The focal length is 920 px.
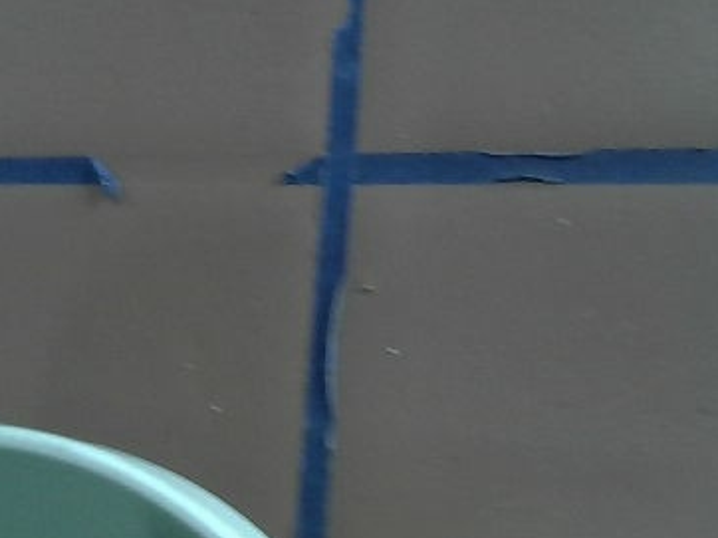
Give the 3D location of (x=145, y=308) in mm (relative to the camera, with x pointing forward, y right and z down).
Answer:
(300, -70, 13)

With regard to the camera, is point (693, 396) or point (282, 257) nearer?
point (693, 396)

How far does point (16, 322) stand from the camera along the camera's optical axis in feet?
1.031

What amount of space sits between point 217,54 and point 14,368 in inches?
5.02

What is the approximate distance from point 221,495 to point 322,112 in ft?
0.409

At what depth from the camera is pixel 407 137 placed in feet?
0.928

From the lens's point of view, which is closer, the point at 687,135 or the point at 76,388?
the point at 687,135

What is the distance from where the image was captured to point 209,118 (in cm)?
30.5

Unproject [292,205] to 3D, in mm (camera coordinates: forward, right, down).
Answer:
(291, -21, -20)

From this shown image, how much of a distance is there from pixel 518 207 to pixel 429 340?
0.046 meters

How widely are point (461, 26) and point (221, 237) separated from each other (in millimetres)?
99

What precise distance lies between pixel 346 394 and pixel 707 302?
10.4 cm

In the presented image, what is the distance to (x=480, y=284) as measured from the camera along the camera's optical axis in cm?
26.9

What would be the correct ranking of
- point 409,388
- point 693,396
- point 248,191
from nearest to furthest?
point 693,396 → point 409,388 → point 248,191

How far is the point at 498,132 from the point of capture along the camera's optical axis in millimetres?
275

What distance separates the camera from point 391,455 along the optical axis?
0.268 meters

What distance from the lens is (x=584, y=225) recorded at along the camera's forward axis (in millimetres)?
263

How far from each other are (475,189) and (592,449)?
3.22 inches

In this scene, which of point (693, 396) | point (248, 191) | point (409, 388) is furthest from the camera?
point (248, 191)

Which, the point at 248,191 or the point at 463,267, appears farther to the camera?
the point at 248,191

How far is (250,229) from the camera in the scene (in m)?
0.294

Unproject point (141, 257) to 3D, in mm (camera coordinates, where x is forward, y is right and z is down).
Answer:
(304, -72, -4)

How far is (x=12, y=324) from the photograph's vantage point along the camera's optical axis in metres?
0.314
